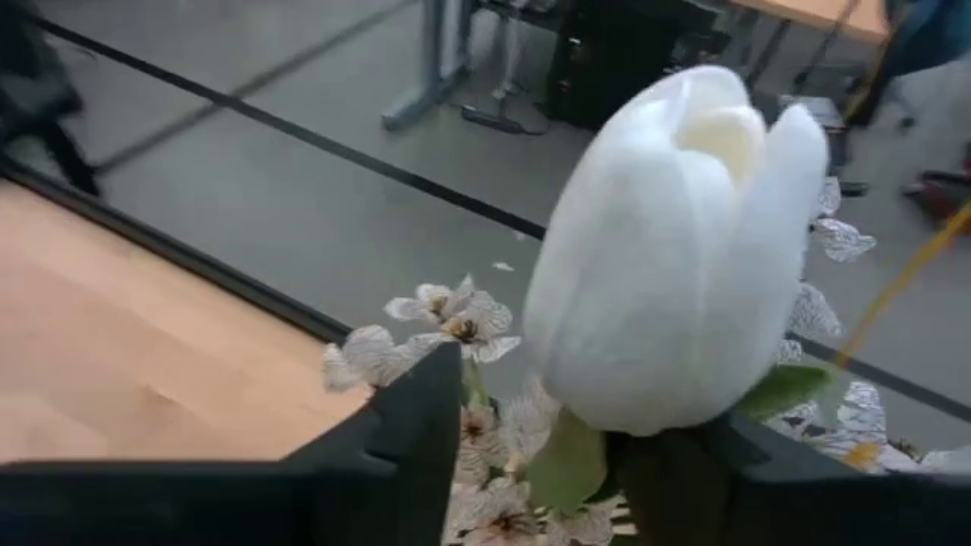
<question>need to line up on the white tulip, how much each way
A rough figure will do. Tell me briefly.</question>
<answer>You'd go 14mm to the right and 31mm up.</answer>
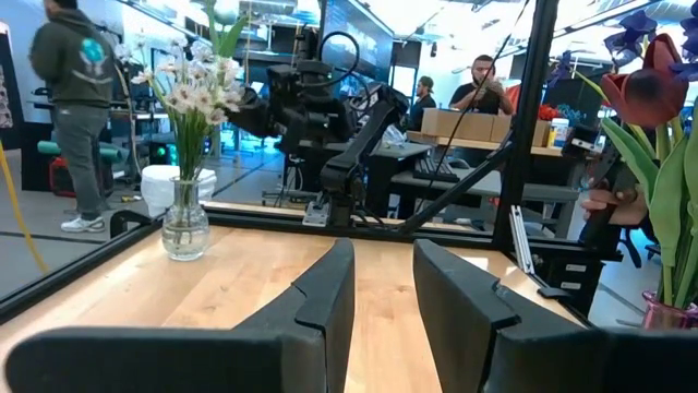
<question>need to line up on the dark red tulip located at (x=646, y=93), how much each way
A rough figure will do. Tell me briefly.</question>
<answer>You'd go 169mm to the right and 44mm up.</answer>
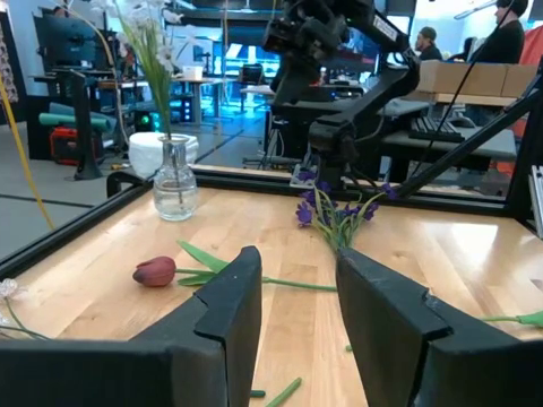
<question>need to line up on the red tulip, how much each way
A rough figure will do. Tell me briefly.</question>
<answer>You'd go 136mm to the left and 155mm down.</answer>
